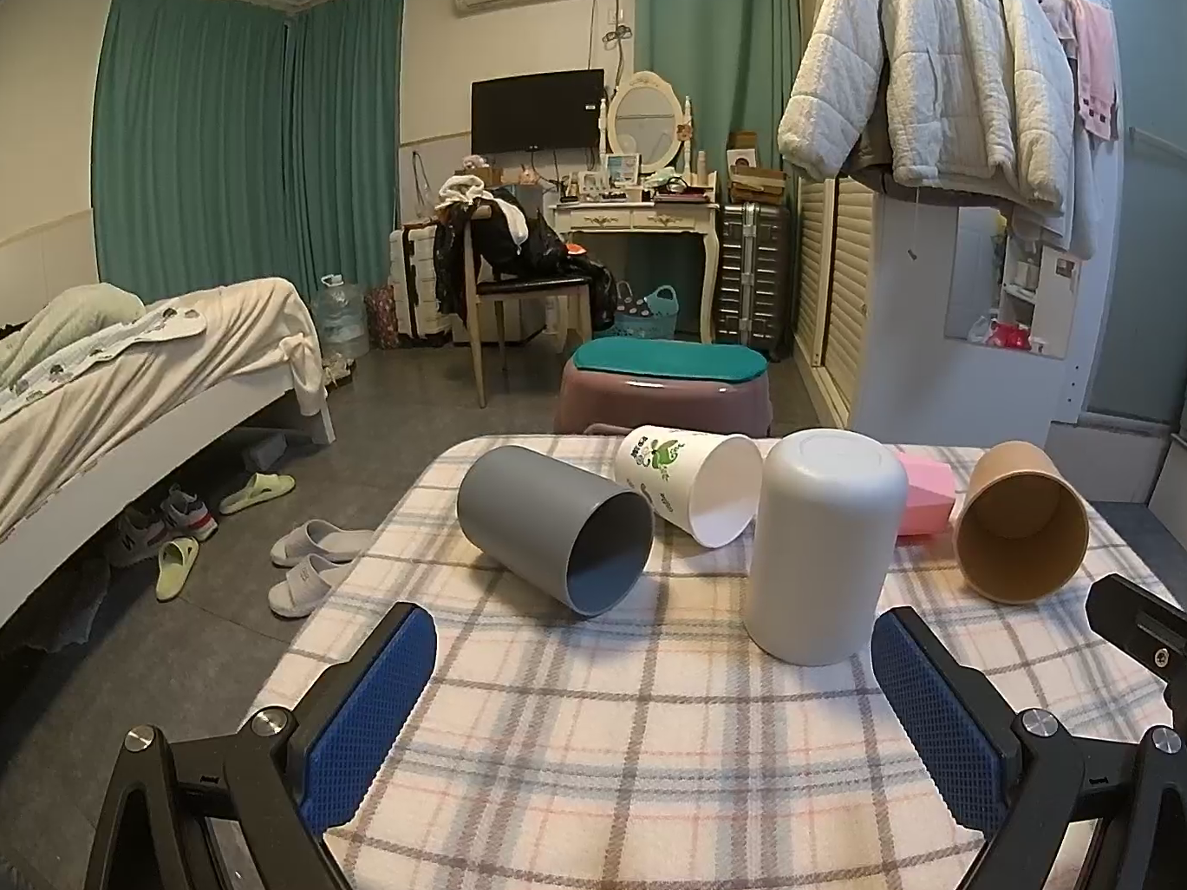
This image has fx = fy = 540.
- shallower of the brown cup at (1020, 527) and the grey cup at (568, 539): the grey cup
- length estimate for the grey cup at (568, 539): 116 millimetres
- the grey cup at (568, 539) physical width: 66 millimetres
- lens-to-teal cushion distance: 845 millimetres
